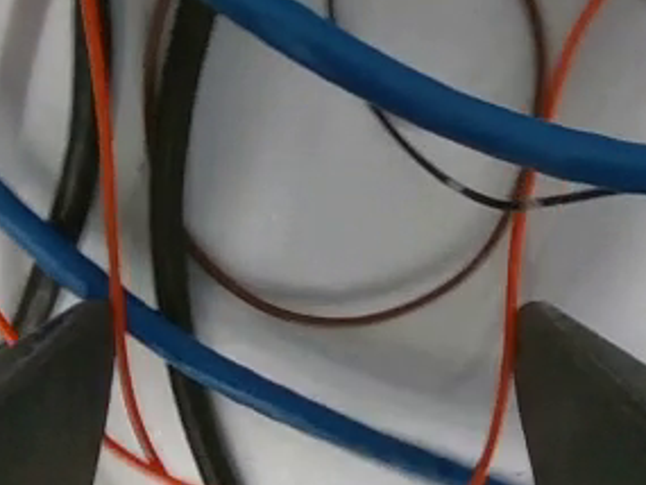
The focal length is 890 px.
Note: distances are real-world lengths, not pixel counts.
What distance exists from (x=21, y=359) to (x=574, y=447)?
0.237ft

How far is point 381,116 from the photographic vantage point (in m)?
0.14

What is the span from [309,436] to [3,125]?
80 millimetres

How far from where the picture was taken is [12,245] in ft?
0.53

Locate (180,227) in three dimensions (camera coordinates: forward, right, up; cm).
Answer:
(15.1, -2.4, 0.3)

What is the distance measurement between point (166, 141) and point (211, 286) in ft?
0.10

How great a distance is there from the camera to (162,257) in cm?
15.3

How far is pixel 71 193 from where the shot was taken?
0.492 ft

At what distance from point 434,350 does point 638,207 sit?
0.141 feet

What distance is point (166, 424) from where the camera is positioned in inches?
6.84

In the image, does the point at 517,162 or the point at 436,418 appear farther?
the point at 436,418

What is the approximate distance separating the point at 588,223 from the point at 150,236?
7.3 centimetres

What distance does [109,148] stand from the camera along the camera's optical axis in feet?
0.48

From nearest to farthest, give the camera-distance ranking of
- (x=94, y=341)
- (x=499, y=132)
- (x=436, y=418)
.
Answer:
(x=499, y=132) < (x=94, y=341) < (x=436, y=418)

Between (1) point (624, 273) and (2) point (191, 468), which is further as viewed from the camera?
(2) point (191, 468)

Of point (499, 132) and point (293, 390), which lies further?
point (293, 390)

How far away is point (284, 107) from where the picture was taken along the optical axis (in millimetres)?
144

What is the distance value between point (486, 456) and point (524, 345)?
0.089ft

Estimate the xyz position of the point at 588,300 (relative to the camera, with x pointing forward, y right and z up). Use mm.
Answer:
(152, 45, -10)

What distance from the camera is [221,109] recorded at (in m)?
0.15

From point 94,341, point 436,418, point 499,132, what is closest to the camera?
point 499,132

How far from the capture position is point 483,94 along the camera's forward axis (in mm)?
139

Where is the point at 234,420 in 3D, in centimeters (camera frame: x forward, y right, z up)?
(17.1, -1.7, -3.4)
